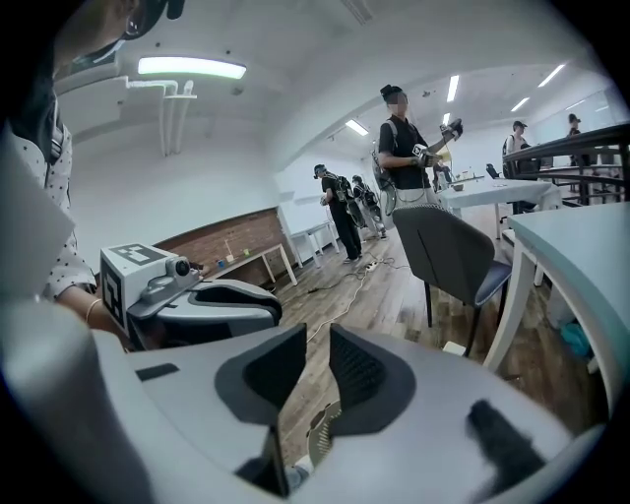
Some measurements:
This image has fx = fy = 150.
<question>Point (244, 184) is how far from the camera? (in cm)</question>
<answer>276.4 centimeters</answer>
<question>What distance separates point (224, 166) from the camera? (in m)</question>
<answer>2.458 meters</answer>
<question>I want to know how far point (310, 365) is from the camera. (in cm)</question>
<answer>100.7 centimeters</answer>
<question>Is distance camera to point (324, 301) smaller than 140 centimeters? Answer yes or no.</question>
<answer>no</answer>
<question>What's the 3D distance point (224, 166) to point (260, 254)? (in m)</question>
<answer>2.043 meters</answer>
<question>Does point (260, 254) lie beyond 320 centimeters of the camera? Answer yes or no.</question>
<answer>no</answer>
